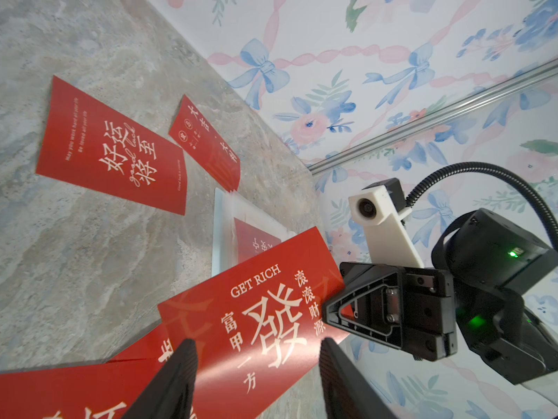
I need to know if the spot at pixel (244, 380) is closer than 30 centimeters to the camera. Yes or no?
yes

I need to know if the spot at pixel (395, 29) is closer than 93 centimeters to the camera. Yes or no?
yes

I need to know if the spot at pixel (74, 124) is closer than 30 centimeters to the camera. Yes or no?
yes

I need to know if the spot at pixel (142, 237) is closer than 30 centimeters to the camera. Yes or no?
yes

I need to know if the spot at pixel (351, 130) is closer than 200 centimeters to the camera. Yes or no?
yes

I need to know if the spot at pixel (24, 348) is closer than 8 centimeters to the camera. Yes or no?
no

